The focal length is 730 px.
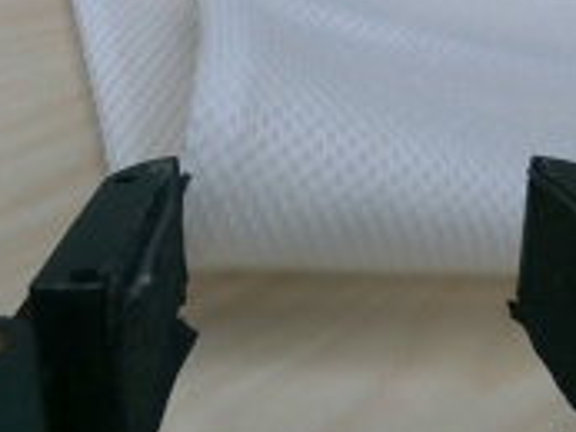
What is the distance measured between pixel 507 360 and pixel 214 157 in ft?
0.32

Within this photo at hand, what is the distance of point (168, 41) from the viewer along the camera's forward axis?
0.24m

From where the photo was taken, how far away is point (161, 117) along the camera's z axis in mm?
219

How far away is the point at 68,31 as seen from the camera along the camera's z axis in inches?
9.29

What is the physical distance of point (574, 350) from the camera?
8.6cm

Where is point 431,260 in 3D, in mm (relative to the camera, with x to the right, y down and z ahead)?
(36, 11, 181)

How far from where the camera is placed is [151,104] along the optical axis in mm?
221

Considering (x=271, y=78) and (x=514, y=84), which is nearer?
(x=271, y=78)

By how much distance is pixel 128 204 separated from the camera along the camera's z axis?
8.7 centimetres

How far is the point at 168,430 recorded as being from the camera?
16.7cm

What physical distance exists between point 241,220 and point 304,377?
4.4 centimetres

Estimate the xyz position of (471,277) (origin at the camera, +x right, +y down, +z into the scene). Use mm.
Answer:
(53, 18, 210)

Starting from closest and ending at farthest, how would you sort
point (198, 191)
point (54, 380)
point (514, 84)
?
point (54, 380) < point (198, 191) < point (514, 84)

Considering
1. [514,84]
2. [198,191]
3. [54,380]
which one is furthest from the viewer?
[514,84]

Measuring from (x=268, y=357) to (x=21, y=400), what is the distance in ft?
0.41

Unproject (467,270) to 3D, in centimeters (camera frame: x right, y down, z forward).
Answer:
(4.6, 1.4, 18.6)

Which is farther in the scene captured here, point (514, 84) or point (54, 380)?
point (514, 84)

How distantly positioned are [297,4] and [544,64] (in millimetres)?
91

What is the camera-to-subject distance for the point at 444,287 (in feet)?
0.68

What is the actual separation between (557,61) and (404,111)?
0.345ft

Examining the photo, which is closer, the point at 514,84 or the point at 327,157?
the point at 327,157

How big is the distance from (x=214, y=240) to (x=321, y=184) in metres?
0.03

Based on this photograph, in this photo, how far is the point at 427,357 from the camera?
0.631 feet
